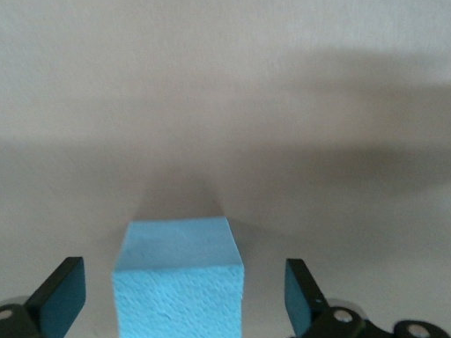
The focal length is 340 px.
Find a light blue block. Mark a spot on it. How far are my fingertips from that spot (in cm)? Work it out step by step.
Where the fingertips would meet: at (184, 277), depth ≈ 16.4 cm
Light blue block: at (177, 287), depth ≈ 14.7 cm
Forward = object depth - fingertip depth = 14.7 - 16.4 = -1.7 cm
Right of the fingertips ≈ -0.2 cm
Down from the fingertips ≈ -0.2 cm
Distance = √(forward² + right² + down²) = √((-1.7)² + (-0.2)² + (-0.2)²) = 1.7 cm
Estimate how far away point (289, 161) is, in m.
0.208
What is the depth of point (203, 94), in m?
0.197
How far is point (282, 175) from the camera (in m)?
0.209
